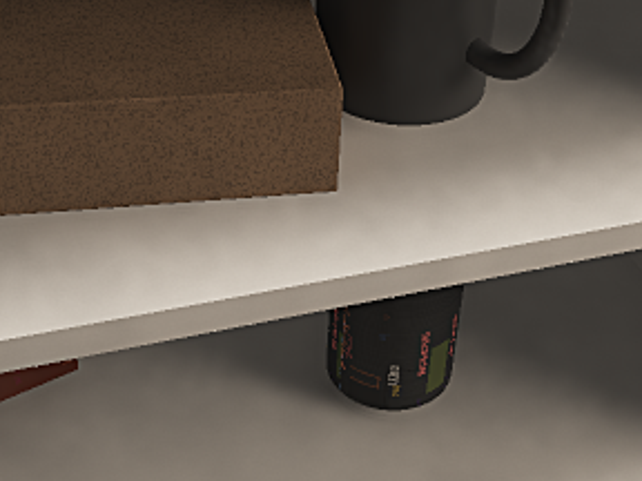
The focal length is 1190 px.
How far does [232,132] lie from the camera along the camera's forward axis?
38.6 centimetres

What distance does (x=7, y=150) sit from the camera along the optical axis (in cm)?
37.6

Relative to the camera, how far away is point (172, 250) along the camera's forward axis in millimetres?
381

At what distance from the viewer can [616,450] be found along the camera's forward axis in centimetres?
55.3

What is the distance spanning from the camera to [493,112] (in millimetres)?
454

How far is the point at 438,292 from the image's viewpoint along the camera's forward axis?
1.707 ft

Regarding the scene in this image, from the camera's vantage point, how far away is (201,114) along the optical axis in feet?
1.246

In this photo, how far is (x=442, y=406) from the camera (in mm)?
571

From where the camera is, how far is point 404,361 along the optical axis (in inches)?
21.27
